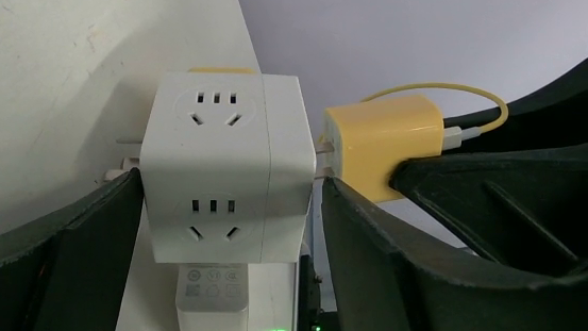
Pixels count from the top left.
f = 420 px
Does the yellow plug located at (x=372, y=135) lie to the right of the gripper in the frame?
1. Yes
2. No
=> 1. Yes
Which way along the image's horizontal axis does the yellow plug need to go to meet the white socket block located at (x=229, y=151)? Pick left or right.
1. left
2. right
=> 1. left
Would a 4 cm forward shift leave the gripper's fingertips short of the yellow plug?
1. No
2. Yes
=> 1. No
